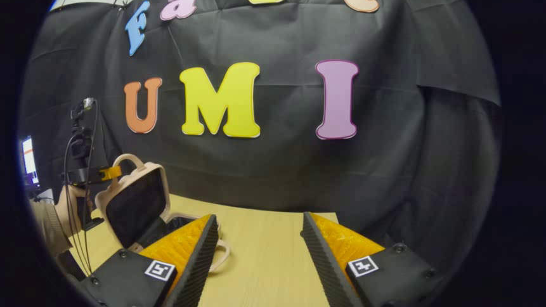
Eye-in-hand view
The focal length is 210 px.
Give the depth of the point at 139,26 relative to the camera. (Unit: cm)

Looks like 73.9 centimetres.

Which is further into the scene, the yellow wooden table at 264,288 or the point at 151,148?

It would be the point at 151,148.

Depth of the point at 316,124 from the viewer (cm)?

The camera is 73.0 centimetres from the point at 316,124.

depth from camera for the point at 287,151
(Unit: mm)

Close to 774 millimetres.

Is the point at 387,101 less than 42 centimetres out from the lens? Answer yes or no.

no

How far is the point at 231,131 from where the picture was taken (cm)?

Maybe 78.1 centimetres.

